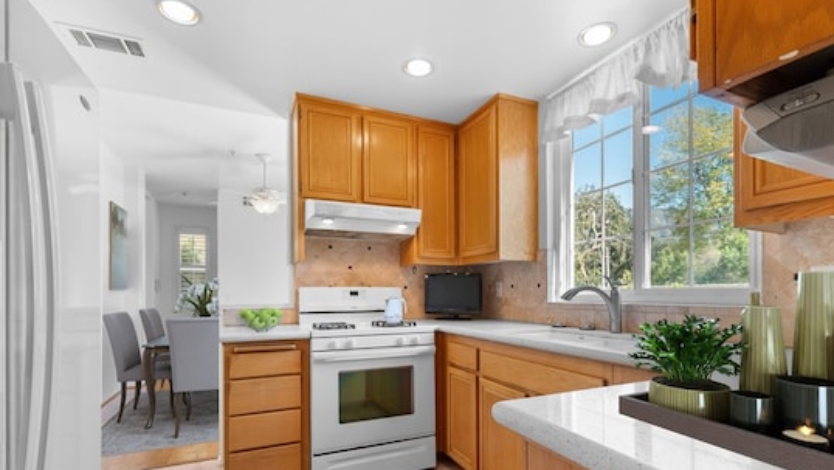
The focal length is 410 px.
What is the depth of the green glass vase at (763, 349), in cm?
64.1
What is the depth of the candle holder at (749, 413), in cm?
58.3
